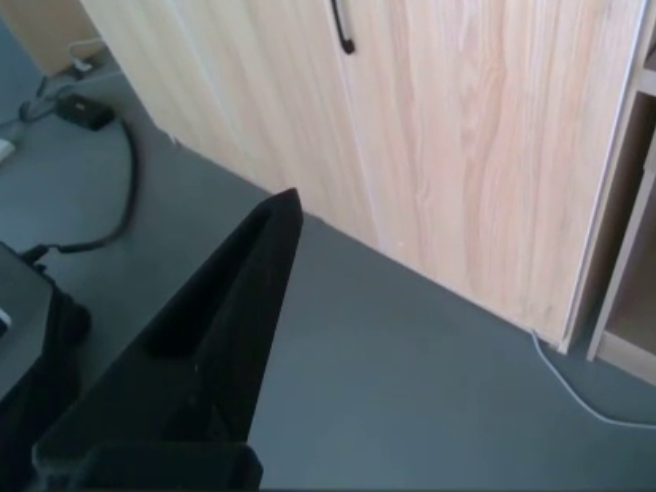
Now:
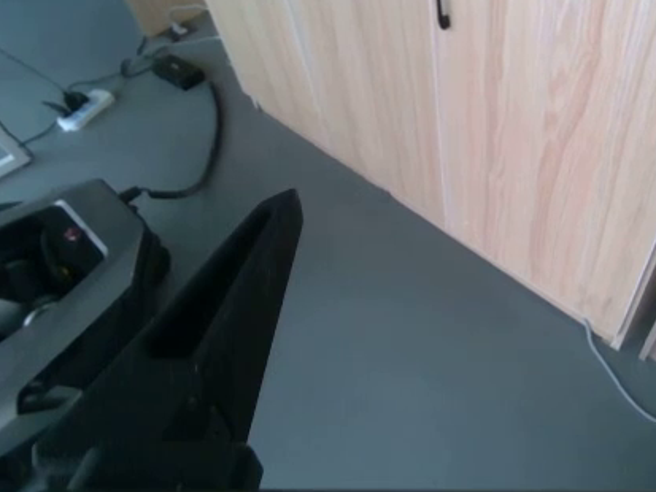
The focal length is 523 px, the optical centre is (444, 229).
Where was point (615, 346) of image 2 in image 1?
[562, 351]
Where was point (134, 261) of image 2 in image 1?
[43, 326]
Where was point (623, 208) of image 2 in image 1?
[549, 219]
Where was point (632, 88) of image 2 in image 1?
[541, 101]
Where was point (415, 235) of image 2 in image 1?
[352, 261]
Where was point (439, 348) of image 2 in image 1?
[386, 376]
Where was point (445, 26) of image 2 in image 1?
[350, 50]
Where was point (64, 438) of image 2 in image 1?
on the gripper
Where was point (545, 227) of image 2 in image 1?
[478, 242]
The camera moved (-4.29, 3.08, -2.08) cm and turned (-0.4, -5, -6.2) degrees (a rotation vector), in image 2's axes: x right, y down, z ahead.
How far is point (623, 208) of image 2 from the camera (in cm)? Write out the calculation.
Same point in image 1: (549, 219)
Lens distortion: small
Without the rotation = (549, 219) rotated by (0.4, 5, 6.2) degrees = (598, 229)
Shift in x = 598 - 623 = -25 px
Pixels from centre = 598 - 444 = 154 px
Depth = (focal length × move right - pixels from centre × move ahead) / shift = (523 × (-4.29) - 154 × (-2.08)) / (-25) = (-2243.67 - (-320.32)) / (-25) = -1923.35 / (-25) = 76.9 cm
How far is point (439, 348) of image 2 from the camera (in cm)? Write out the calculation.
Same point in image 1: (386, 376)
Lens distortion: small
Without the rotation = (386, 376) rotated by (0.4, 5, 6.2) degrees = (417, 366)
Shift in x = 417 - 439 = -22 px
Pixels from centre = 417 - 444 = -27 px
Depth = (focal length × move right - pixels from centre × move ahead) / shift = (523 × (-4.29) - (-27) × (-2.08)) / (-22) = (-2243.67 - 56.16) / (-22) = -2299.83 / (-22) = 104.5 cm
